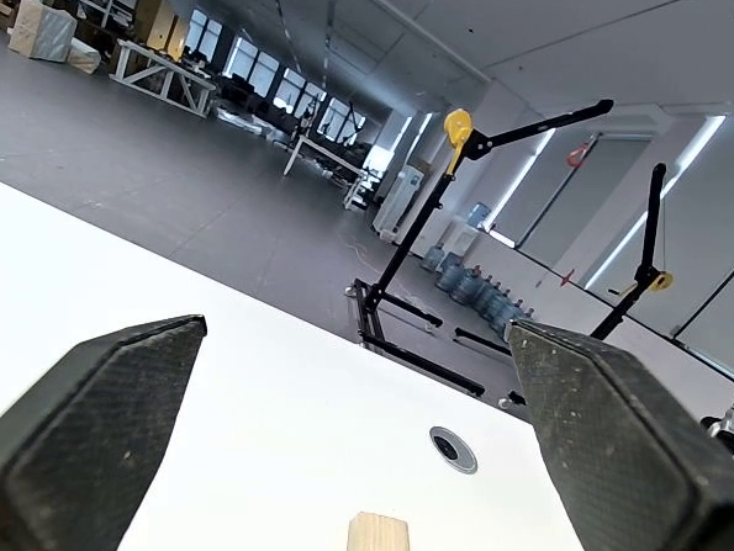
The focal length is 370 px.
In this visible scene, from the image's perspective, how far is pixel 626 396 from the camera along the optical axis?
58 millimetres

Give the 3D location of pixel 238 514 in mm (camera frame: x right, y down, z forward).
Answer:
(-75, 140, 211)

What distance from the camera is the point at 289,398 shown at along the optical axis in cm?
32.3

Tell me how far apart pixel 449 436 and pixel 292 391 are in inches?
7.48

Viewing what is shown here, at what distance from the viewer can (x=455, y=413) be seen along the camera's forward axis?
0.462 metres

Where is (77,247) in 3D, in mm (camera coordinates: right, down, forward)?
(-274, -27, 355)

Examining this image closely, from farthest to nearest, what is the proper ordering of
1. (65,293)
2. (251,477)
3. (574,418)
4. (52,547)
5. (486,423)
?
(486,423) > (65,293) > (251,477) > (574,418) > (52,547)

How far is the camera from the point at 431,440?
381mm

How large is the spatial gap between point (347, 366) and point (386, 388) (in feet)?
0.174

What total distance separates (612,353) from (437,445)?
0.350 meters

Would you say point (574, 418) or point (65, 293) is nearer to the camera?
point (574, 418)

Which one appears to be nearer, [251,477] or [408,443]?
[251,477]

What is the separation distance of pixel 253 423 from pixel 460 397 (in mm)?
321

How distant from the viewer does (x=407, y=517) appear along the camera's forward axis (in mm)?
274

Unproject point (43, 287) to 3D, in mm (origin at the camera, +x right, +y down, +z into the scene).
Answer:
(-251, 10, 289)

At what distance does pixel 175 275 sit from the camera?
0.401 metres

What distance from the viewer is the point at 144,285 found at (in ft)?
1.181

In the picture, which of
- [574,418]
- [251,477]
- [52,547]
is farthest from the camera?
[251,477]

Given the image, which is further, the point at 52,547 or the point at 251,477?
the point at 251,477

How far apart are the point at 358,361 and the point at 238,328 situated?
148 millimetres

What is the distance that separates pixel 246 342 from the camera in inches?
14.30

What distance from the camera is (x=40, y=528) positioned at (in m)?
0.043
